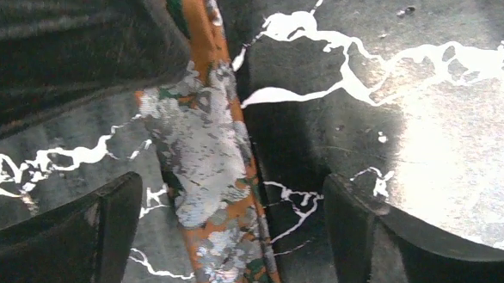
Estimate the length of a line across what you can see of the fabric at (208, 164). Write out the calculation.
Physical span ≈ 3.4 cm
Edge pixels: (163, 175), (251, 155)
Span in pixels = √((251 − 163)² + (175 − 155)²) = 90 px
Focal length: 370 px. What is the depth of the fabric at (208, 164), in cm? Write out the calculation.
Depth = focal length × physical span ÷ span in pixels = 370 × 3.4 ÷ 90 = 14.0 cm
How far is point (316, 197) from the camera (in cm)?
15.6
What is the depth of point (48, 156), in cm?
18.1
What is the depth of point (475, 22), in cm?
13.5
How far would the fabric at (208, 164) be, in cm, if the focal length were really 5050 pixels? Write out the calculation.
Depth = focal length × physical span ÷ span in pixels = 5050 × 3.4 ÷ 90 = 190.8 cm
